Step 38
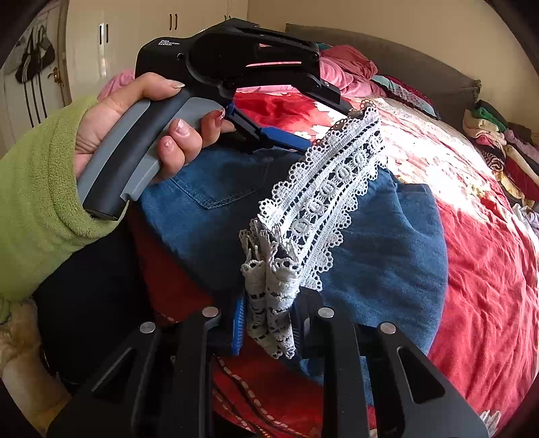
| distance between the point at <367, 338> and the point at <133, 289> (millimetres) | 192 |
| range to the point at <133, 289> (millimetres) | 159 |
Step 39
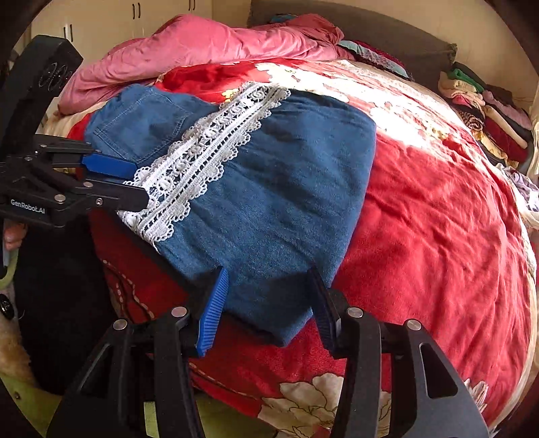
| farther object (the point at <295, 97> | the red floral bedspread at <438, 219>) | point at <295, 97> |
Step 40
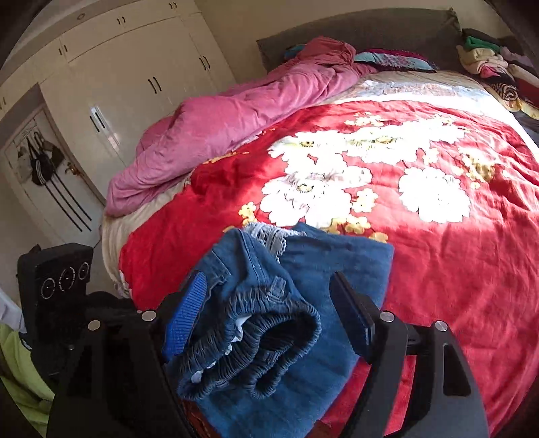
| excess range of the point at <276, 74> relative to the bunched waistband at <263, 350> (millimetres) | 1087 |
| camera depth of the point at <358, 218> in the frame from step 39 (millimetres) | 141 |
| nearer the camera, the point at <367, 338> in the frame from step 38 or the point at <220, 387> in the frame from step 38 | point at <367, 338> in the frame from step 38 |
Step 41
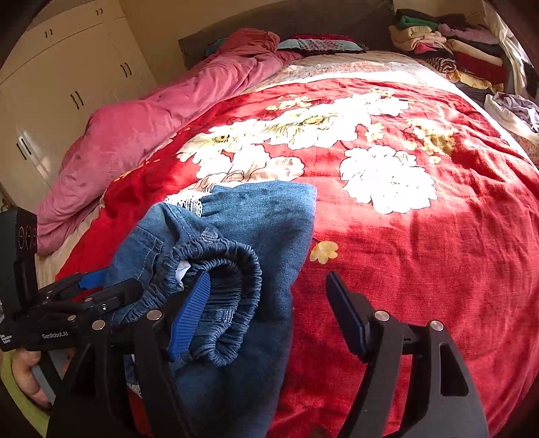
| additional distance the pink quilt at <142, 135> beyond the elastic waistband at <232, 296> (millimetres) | 315 |
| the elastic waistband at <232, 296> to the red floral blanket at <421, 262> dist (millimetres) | 142 |
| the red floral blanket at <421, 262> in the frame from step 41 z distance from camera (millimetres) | 126 |
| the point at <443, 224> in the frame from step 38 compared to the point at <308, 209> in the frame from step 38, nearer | point at <308, 209> in the frame from step 38 |
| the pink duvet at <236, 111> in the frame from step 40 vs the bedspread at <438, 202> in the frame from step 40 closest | bedspread |
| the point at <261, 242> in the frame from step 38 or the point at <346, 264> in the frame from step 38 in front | point at <261, 242> in the frame from step 38 |
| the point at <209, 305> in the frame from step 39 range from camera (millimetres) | 82 |
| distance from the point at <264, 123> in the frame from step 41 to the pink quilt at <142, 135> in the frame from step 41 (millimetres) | 343 |
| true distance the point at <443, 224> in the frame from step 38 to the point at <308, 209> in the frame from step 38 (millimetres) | 188 |
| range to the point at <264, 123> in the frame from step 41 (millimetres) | 335 |
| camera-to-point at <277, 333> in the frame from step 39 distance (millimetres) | 99 |
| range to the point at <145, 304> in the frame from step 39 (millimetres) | 127 |
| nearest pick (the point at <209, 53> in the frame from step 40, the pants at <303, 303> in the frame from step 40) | pants at <303, 303> in the frame from step 40 |
